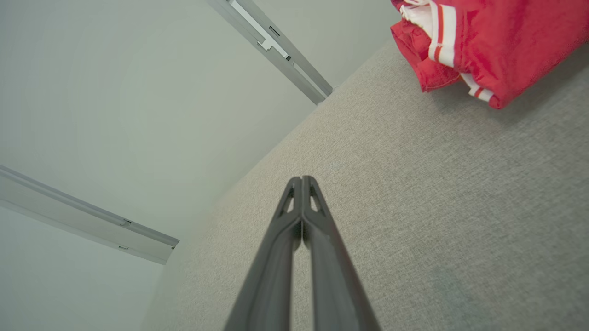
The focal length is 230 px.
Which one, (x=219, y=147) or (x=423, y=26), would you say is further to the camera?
(x=219, y=147)

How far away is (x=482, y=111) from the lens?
177 millimetres

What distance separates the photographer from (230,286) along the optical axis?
0.301 m

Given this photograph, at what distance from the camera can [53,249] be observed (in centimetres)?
78.1

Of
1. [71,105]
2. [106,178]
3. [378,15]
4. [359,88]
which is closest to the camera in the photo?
[359,88]

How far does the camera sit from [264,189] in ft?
1.239

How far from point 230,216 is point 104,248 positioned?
83.8 centimetres

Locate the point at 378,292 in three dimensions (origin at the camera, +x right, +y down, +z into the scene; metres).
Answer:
(0.062, 0.094, 0.167)

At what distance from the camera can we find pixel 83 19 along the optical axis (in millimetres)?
576

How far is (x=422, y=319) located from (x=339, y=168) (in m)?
0.157

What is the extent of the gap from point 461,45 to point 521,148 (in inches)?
3.26

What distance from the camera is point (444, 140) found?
18.9 centimetres

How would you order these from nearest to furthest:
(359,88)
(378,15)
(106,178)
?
(359,88), (378,15), (106,178)

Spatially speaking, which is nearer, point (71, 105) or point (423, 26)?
point (423, 26)

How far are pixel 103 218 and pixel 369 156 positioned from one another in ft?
3.969

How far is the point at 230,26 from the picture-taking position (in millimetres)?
616

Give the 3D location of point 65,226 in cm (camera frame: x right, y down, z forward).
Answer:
(-90.2, 24.2, 85.8)

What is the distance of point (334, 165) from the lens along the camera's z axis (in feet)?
0.902

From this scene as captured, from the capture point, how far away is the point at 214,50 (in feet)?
2.131

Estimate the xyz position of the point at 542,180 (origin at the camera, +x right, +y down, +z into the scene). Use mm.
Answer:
(149, 9, 130)

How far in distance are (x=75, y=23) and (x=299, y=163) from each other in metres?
0.753

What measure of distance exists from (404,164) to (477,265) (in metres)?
0.094

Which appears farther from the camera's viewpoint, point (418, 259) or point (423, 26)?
point (423, 26)
